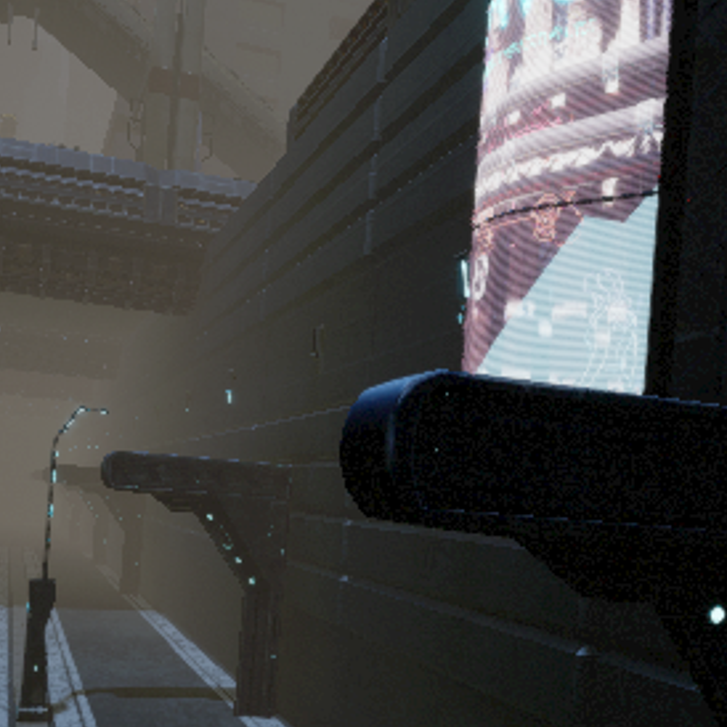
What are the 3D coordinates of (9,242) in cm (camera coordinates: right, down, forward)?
(-1035, -343, 2430)

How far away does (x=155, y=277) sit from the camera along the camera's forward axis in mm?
26014

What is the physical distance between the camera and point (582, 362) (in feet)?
28.7

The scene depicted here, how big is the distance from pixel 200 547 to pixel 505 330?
50.0 feet

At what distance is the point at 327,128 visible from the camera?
1695 centimetres

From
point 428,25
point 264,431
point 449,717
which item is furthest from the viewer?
point 264,431

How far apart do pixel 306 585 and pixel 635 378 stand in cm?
855

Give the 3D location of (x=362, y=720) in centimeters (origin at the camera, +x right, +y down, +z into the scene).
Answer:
(-3, 551, 1251)

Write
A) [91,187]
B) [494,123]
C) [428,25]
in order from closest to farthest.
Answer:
[494,123]
[428,25]
[91,187]

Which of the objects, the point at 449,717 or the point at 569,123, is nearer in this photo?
the point at 569,123

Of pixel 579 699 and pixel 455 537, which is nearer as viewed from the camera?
pixel 579 699

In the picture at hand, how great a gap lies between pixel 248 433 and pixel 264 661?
5.77 meters

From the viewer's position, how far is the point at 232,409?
72.6ft

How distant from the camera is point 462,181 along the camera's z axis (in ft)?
38.0

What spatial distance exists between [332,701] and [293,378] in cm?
679

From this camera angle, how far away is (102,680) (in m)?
17.2

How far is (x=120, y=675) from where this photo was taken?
1789cm

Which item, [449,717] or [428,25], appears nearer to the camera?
[449,717]

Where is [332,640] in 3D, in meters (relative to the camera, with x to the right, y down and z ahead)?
(-0.54, 4.74, 13.96)

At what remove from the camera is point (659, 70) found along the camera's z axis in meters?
8.47

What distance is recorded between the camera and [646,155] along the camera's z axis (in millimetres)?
8765

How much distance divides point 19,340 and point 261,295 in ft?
89.8

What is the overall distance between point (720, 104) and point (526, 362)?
3.30 m
